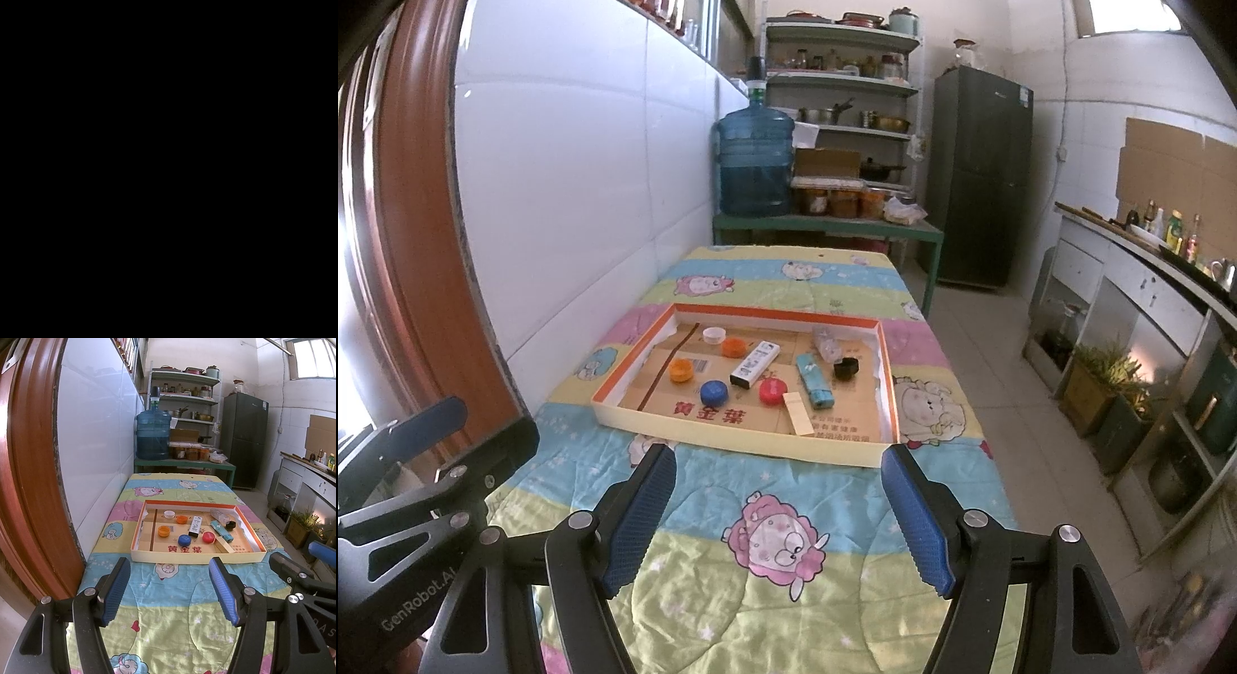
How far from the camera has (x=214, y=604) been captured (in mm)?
224

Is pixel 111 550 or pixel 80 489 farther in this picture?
pixel 111 550

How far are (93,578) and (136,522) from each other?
0.207m

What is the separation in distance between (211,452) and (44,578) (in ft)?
4.353

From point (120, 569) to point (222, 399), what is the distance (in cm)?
264.0

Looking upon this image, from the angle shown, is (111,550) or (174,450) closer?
(111,550)

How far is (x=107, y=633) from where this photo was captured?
0.165 meters

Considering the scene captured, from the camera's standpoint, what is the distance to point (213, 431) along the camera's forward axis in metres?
2.024

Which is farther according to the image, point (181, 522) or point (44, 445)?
point (181, 522)

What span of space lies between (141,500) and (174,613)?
41.7 centimetres

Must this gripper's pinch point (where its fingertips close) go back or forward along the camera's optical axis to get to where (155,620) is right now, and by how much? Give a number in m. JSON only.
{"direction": "forward", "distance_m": 0.070}

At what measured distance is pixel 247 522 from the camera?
0.412 meters

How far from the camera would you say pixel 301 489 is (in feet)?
3.458

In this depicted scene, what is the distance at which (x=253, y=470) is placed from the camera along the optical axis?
7.141 ft

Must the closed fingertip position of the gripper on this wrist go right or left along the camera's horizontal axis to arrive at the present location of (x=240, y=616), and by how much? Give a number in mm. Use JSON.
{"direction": "right", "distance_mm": 32}

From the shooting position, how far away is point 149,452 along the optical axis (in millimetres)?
1160

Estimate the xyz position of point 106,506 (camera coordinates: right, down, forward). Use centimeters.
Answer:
(-18.4, 0.0, 44.9)

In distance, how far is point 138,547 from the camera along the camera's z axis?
346 millimetres

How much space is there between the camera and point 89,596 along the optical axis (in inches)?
2.57

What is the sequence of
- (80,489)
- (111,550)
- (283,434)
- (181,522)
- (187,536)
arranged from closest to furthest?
(80,489) < (111,550) < (187,536) < (181,522) < (283,434)

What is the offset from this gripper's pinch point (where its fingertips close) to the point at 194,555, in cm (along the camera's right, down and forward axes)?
(5.1, 5.3, 17.0)

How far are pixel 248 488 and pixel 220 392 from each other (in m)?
1.608

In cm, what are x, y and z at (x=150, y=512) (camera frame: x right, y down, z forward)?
(-5.5, 1.9, 48.8)

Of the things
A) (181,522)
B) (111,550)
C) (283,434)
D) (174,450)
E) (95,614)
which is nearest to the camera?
(95,614)

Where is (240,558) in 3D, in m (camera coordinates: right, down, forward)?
(0.157, 0.109, 0.303)

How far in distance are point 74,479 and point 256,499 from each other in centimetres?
225.8

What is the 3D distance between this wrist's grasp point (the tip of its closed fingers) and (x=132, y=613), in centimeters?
15.7
